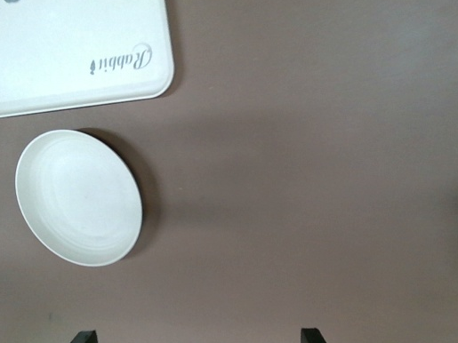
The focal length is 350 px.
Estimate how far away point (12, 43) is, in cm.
44.0
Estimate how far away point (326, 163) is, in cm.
39.5
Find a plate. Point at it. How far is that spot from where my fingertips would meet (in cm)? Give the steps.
Where the fingertips would meet: pixel (200, 335), depth ~ 16.4 cm
Plate: pixel (79, 198), depth ~ 49.9 cm
Ahead = object depth - fingertip depth = 49.9 - 16.4 = 33.5 cm
Right of the fingertips ~ -19.7 cm
Down from the fingertips ~ -7.7 cm
Straight-line distance = sqrt(ahead**2 + right**2 + down**2) = sqrt(33.5**2 + (-19.7)**2 + (-7.7)**2) = 39.6 cm
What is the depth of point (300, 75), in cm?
37.0
